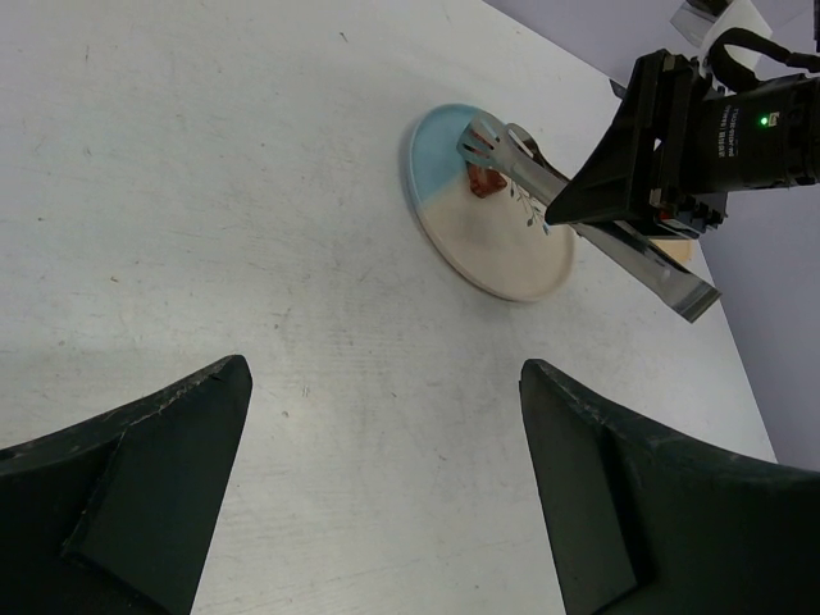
How far into the scene is the cream-and-light-blue plate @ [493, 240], counting from the camera? [cm] Reply in plain English. -> The camera sees the cream-and-light-blue plate at a depth of 46.1 cm.
Left or right of the gripper: the cream-and-light-blue plate? Reply in plain English. -> Relative to my fingers, the cream-and-light-blue plate is on my right.
